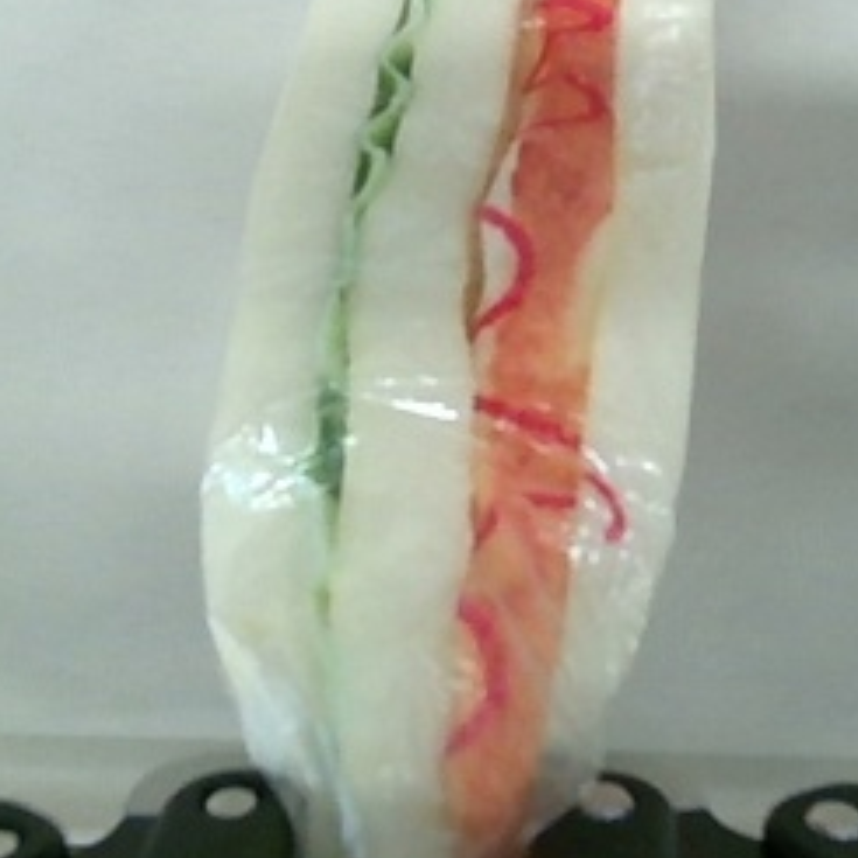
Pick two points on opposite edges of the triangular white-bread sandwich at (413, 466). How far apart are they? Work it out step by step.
Actual span ≈ 4.2 cm
Endpoints: (216, 434), (672, 510)
Span in the image = √((672 - 216)² + (510 - 434)²) = 462 px
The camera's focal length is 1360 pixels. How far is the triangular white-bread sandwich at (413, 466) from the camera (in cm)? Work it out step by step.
Distance from the camera = focal length × actual span / span in the image = 1360 × 4.2 / 462 = 12.4 cm
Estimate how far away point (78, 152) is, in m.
0.249
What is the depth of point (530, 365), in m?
0.125
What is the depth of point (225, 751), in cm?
12.8
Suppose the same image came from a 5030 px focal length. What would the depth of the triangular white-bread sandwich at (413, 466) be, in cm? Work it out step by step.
Distance from the camera = focal length × actual span / span in the image = 5030 × 4.2 / 462 = 45.7 cm
